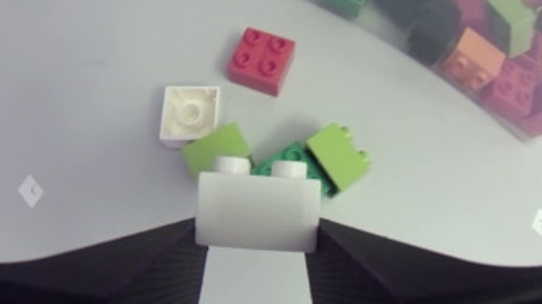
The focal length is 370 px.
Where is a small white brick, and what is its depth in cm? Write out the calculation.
Pixel: (189, 111)
Opposite edges: (161, 117), (218, 117)
Size in pixels = 218 − 161 = 57 px
Real size ≈ 3.2 cm
Distance from the camera = focal length × real size / size in pixels = 370 × 3.2 / 57 = 20.8 cm
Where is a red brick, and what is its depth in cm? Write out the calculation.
Pixel: (261, 59)
Opposite edges: (250, 87), (269, 33)
Size in pixels = √((269 − 250)² + (87 − 33)²) = 57 px
Real size ≈ 3.5 cm
Distance from the camera = focal length × real size / size in pixels = 370 × 3.5 / 57 = 22.7 cm
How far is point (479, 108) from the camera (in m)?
0.220
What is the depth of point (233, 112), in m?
0.224
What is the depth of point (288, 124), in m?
0.221
